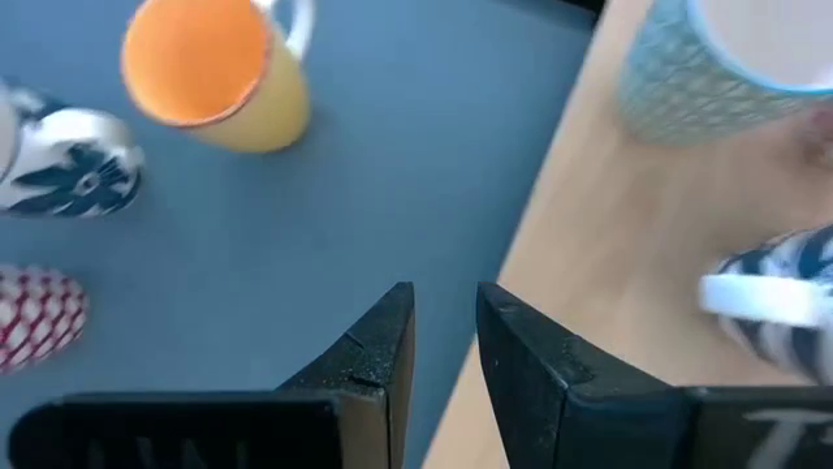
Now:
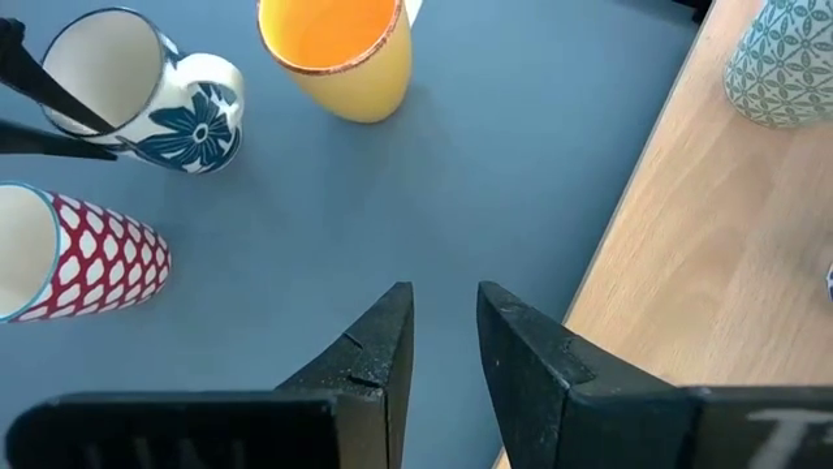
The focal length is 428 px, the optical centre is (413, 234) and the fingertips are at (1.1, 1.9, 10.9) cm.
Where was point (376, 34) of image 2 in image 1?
[249, 82]
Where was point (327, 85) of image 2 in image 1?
[211, 132]
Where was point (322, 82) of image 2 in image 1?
[201, 133]
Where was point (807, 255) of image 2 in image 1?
[690, 272]
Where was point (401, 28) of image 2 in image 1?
[280, 69]
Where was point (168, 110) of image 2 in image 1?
[34, 173]
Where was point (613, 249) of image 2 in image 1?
[517, 264]
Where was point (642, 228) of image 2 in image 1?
[542, 245]
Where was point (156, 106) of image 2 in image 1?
[18, 172]
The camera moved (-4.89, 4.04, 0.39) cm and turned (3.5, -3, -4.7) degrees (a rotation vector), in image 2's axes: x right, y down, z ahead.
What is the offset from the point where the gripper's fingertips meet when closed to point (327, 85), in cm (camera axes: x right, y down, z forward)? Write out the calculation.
Match in image 1: (211, 132)
Lens distortion: small
Without the rotation = (211, 132) rotated by (-3.5, 3, 4.7) degrees = (248, 147)
Shift in x = 248 - 327 = -79 px
Pixels from centre = 248 - 413 = -165 px
Depth = (focal length * move right - pixels from centre * move ahead) / shift = (428 * (-4.89) - (-165) * 0.39) / (-79) = (-2092.92 - (-64.35)) / (-79) = -2028.57 / (-79) = 25.7 cm
Right of the camera = (x - centre x) * depth / focal length = (327 - 413) * 25.7 / 428 = -5.2 cm
Down from the camera = (y - centre y) * depth / focal length = (85 - 234) * 25.7 / 428 = -8.9 cm
From the fingertips = (right, down, depth) - fingertips = (-5.2, -8.9, 25.7) - (1.1, 1.9, 10.9) = (-6.3, -10.8, 14.8) cm
Between the fingers? no
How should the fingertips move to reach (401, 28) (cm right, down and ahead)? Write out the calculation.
Match in image 1: (280, 69)
Lens distortion: small
Without the rotation = (280, 69) rotated by (-3.5, 3, 4.7) degrees = (319, 91)
Shift in x = 319 - 401 = -82 px
Pixels from centre = 319 - 413 = -94 px
Depth = (focal length * move right - pixels from centre * move ahead) / shift = (428 * (-4.89) - (-94) * 0.39) / (-82) = (-2092.92 - (-36.66)) / (-82) = -2056.26 / (-82) = 25.1 cm
Right of the camera = (x - centre x) * depth / focal length = (401 - 413) * 25.1 / 428 = -0.7 cm
Down from the camera = (y - centre y) * depth / focal length = (28 - 234) * 25.1 / 428 = -12.1 cm
From the fingertips = (right, down, depth) - fingertips = (-0.7, -12.1, 25.1) - (1.1, 1.9, 10.9) = (-1.8, -14.0, 14.2) cm
Between the fingers? no
